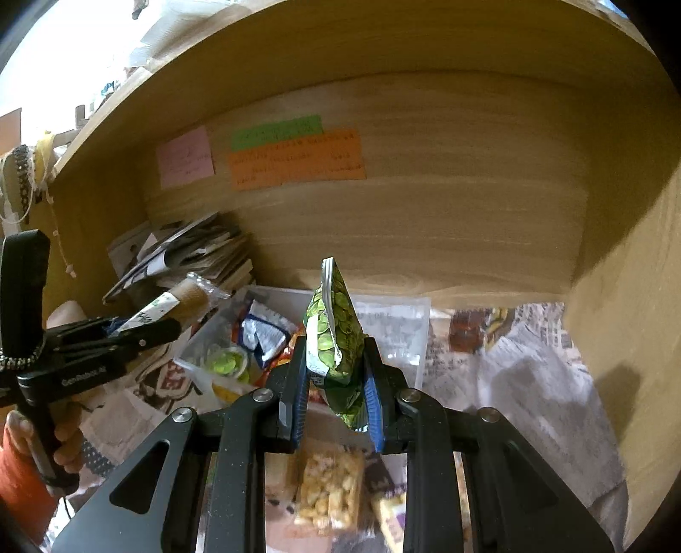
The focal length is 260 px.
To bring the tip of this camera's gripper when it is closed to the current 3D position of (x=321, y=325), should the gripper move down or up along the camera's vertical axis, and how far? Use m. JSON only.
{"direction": "up", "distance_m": 0.019}

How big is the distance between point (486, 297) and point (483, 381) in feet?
0.448

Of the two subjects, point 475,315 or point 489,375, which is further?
point 475,315

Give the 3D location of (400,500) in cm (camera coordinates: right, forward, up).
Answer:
(5.2, 14.6, -16.8)

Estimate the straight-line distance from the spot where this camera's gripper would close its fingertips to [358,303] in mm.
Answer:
279

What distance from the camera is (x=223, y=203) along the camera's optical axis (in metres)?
0.391

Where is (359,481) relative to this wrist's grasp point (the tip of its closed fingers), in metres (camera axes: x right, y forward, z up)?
(0.019, 0.033, -0.119)

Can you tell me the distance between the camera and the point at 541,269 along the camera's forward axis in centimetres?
28.8

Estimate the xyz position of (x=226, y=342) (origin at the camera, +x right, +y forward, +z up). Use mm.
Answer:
(-139, 316, -77)

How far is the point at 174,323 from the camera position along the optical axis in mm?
179

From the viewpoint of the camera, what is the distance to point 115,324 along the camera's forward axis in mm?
163

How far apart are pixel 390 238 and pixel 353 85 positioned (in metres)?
0.207

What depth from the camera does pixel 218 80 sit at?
0.576ft

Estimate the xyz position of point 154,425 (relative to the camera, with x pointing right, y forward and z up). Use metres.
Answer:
(-0.221, 0.234, -0.176)

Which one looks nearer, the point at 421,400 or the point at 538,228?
the point at 421,400

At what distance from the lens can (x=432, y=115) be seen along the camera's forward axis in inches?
9.59

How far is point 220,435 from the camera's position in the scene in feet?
0.205

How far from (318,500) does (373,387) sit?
144 millimetres

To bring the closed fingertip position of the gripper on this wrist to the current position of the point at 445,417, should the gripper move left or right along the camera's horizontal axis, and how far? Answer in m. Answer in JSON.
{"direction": "right", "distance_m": 0.032}

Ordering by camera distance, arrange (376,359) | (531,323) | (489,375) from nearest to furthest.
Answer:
(376,359) → (489,375) → (531,323)

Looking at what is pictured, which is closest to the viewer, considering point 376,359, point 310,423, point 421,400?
point 421,400

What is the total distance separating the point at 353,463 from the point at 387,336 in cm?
20.6

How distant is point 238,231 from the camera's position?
0.405 metres

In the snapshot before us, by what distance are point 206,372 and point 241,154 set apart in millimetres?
298

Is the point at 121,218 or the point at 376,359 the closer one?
the point at 376,359

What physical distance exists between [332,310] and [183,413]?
0.226 feet

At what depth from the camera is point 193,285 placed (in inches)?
8.04
